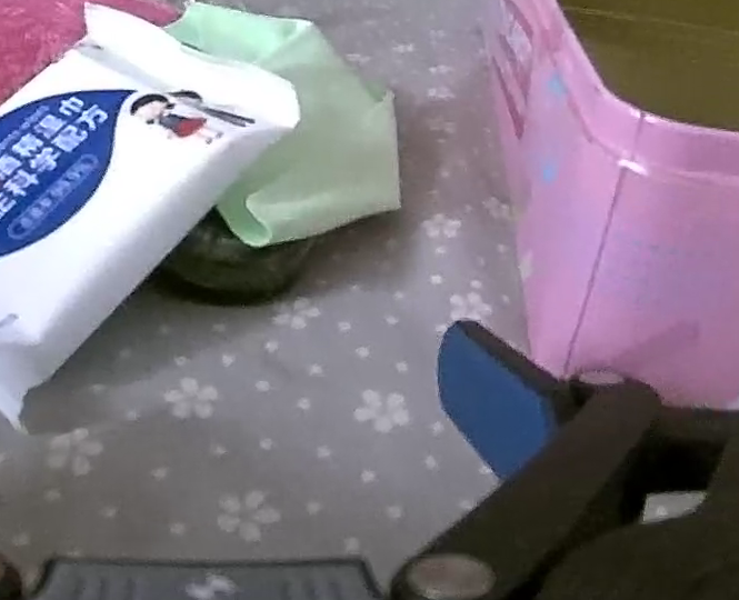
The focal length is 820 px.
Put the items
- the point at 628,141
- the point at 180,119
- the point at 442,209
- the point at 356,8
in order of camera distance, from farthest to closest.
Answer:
1. the point at 356,8
2. the point at 442,209
3. the point at 180,119
4. the point at 628,141

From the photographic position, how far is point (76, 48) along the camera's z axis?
0.220 meters

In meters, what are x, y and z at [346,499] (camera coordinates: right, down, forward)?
(-0.004, 0.040, 0.163)

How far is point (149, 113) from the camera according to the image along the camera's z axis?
19.9cm

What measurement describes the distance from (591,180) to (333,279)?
7.9cm

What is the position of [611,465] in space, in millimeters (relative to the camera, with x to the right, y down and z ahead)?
(25, 17, 80)

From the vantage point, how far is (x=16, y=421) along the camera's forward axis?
0.543ft

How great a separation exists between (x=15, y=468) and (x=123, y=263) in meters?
0.052

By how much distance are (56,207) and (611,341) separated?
13.2 cm

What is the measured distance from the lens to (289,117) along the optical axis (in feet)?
0.668

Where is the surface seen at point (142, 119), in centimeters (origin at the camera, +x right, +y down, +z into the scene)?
(-5.7, -4.5, 19.8)

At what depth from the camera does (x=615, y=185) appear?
0.534ft

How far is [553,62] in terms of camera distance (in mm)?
211

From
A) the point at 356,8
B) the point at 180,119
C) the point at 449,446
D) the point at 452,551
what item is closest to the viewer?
the point at 452,551

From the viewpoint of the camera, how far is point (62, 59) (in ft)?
0.707

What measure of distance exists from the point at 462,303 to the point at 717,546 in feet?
0.503

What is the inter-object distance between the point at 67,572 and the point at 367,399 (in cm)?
13.0

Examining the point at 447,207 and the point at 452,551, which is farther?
the point at 447,207

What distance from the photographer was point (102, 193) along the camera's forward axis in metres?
0.185

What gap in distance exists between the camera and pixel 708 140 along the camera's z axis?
14.8 centimetres

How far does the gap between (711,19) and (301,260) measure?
1.109ft

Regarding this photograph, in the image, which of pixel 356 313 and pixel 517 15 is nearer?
pixel 356 313

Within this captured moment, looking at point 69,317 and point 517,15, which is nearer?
point 69,317
